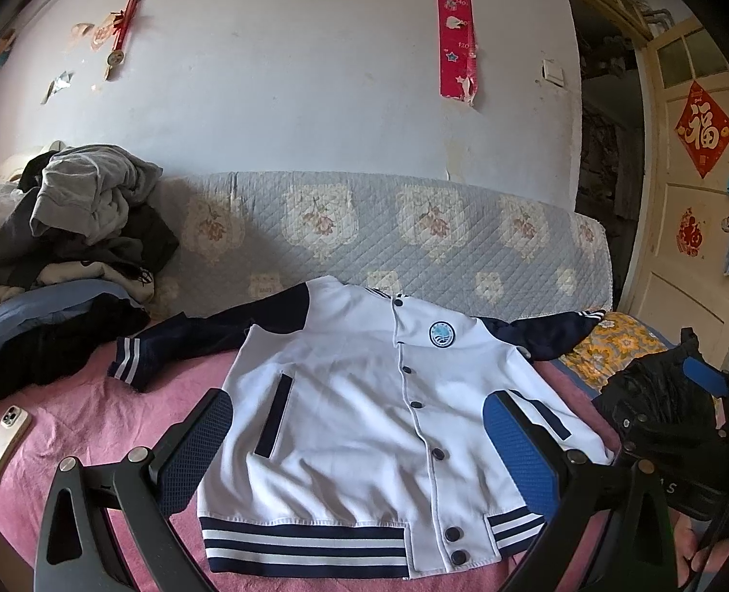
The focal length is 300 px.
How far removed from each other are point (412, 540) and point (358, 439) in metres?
0.154

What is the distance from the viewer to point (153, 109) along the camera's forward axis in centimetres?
62.2

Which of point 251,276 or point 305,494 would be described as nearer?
point 305,494

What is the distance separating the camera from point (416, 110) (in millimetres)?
732

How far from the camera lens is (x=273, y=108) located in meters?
0.692

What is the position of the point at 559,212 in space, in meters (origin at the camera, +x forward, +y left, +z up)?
(0.793, -0.634, 0.277)

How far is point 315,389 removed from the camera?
42.6 cm

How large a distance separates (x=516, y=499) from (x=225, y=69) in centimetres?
115.2

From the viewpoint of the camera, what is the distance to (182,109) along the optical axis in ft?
2.118

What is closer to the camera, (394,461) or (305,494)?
(305,494)

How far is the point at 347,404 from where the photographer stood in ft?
1.354

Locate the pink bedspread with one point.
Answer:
[91,417]

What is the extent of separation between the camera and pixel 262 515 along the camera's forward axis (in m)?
0.221

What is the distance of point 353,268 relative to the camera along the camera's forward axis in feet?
2.430

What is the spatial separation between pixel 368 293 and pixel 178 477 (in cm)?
64.3

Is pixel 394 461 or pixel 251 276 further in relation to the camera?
pixel 251 276

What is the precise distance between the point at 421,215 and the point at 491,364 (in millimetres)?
413

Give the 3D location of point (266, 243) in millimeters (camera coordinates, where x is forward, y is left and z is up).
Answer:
(715, 245, 133)
